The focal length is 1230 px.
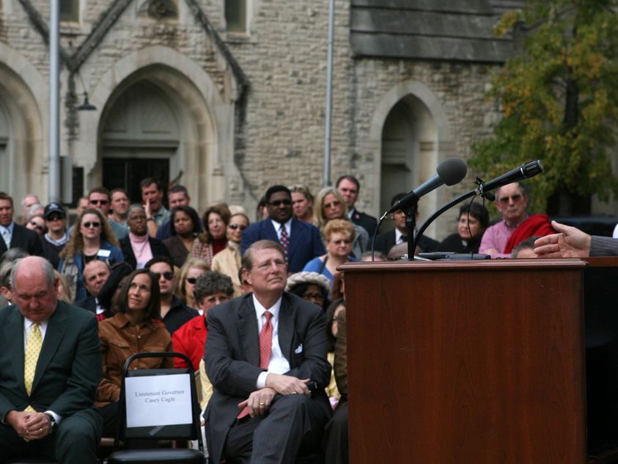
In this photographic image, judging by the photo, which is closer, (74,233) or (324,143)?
(74,233)

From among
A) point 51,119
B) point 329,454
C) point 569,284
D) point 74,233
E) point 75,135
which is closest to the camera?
point 569,284

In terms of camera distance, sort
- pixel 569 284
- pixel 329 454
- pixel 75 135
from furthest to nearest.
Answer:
pixel 75 135
pixel 329 454
pixel 569 284

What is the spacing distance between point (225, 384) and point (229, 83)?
17440mm

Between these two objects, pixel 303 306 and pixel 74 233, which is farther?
pixel 74 233

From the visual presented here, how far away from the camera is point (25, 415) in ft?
22.3

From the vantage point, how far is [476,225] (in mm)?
10403

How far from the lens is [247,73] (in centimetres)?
2430

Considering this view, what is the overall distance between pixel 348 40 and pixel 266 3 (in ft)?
6.46

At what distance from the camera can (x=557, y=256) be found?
175 inches

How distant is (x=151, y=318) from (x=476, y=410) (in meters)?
4.55

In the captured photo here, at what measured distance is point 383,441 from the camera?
410cm

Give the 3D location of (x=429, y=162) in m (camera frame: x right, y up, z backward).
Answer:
(2.57, 1.47, -26.25)

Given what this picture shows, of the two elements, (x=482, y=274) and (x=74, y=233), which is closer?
(x=482, y=274)

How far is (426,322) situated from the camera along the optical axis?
13.3 ft

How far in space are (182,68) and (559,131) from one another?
734cm

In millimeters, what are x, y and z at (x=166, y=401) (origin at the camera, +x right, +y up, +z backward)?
(-851, -1006, -7312)

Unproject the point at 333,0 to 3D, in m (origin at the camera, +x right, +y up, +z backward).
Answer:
(0.48, 4.61, -24.59)

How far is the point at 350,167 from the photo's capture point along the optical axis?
2525cm

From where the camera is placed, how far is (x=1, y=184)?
22.9 m

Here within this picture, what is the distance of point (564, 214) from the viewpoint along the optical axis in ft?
82.4

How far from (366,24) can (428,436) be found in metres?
22.0

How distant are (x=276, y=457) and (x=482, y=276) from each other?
287cm
